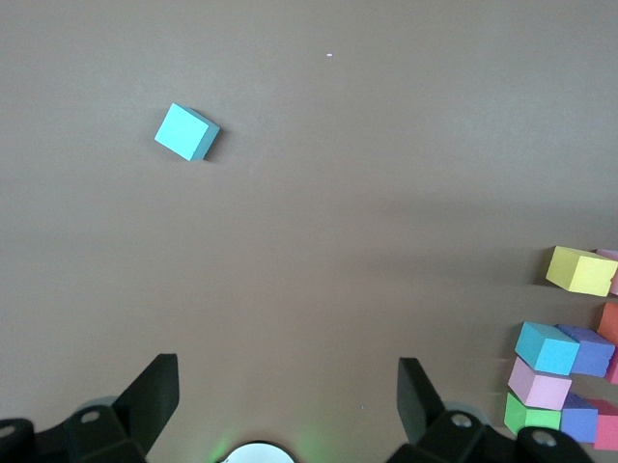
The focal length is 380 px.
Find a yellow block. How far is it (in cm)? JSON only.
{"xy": [577, 270], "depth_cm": 56.9}
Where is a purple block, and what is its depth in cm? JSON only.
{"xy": [595, 352], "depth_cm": 60.7}
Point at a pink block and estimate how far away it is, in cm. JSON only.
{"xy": [537, 390], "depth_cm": 62.1}
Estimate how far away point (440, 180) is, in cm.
60.3
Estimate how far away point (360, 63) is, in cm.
56.5
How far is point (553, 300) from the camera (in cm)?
64.9
